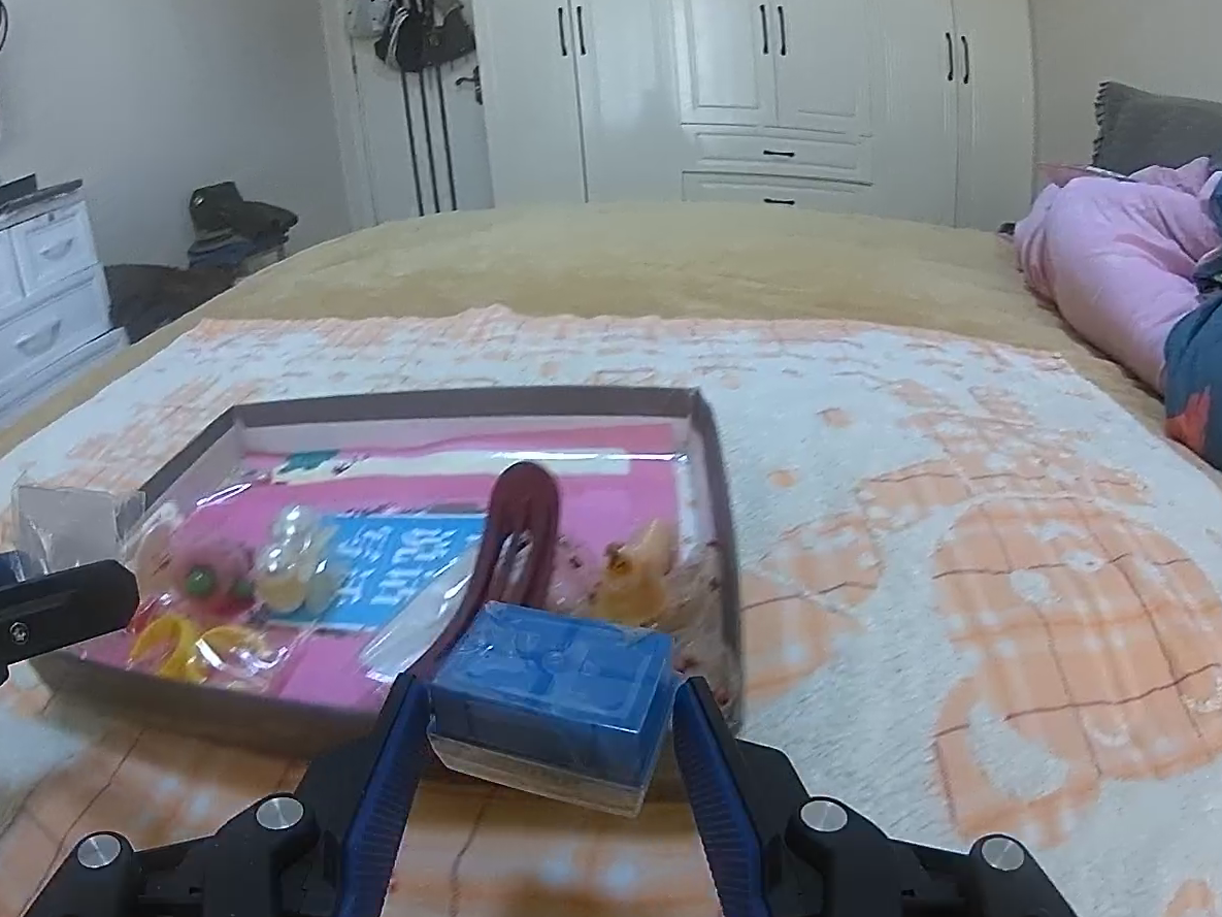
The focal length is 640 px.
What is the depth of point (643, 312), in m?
0.59
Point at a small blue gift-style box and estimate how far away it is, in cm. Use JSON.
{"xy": [557, 694], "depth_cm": 11.0}
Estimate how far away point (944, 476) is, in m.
0.31
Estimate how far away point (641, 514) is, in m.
0.31
